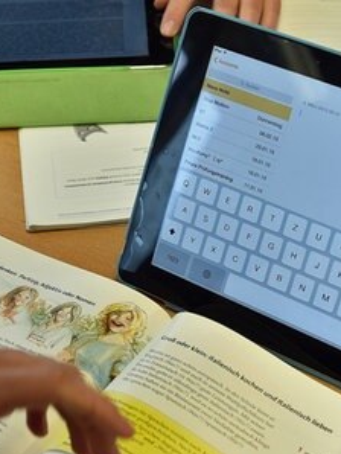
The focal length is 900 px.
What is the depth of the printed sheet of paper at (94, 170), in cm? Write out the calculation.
Edges: (18, 140), (151, 140)
True span: about 12.5 cm
Span in the image = 151 - 18 = 133 px
Distance = focal length * true span / span in the image = 900 * 12.5 / 133 = 84.6 cm
